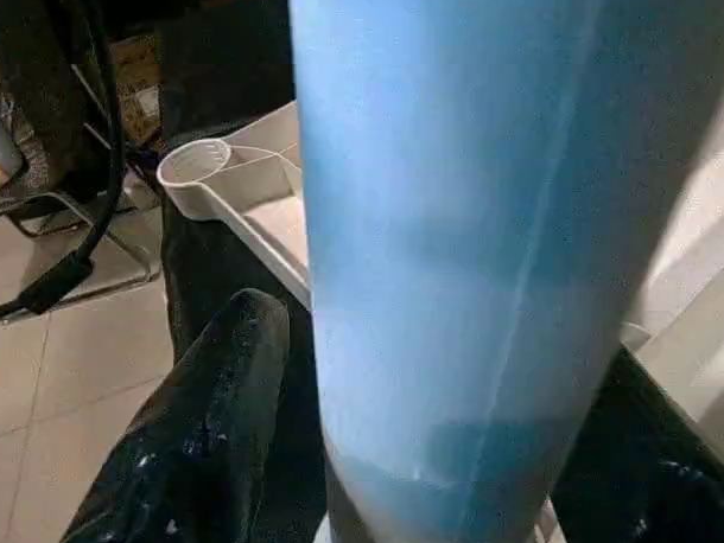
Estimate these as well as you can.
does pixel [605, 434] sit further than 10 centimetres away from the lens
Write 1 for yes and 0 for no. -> 0
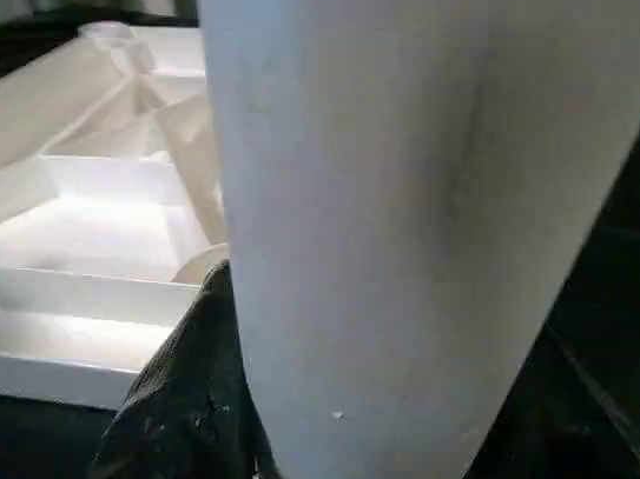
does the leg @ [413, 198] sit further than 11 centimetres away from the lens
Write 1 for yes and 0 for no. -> 0
